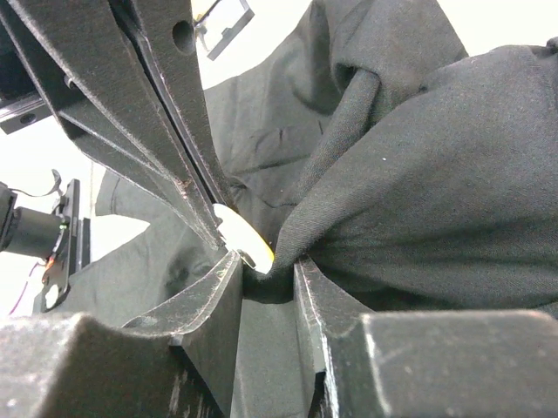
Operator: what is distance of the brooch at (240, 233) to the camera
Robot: ~0.131 metres
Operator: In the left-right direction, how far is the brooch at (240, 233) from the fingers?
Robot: left 0.010 metres
